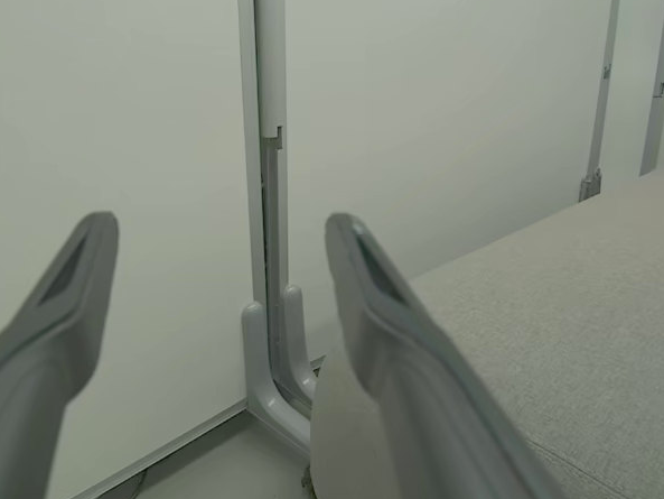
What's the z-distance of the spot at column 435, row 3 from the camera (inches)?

about 36.6 inches

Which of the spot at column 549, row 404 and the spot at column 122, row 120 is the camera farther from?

the spot at column 122, row 120

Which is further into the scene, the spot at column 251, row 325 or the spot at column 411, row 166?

the spot at column 411, row 166

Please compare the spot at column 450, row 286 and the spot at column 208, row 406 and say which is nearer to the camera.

the spot at column 450, row 286

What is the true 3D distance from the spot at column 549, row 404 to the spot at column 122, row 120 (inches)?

about 20.0 inches

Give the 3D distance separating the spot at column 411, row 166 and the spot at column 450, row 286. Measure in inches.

about 16.2 inches

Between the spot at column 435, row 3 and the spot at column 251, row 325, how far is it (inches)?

about 24.2 inches

